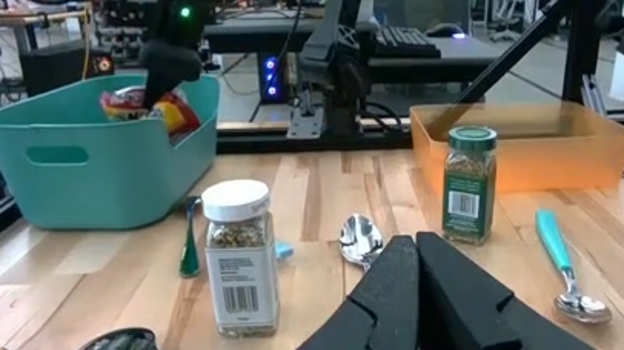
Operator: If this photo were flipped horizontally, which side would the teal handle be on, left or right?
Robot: Left.
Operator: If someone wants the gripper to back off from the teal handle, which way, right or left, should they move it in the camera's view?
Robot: Left.
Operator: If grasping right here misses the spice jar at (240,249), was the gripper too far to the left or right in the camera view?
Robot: Right.
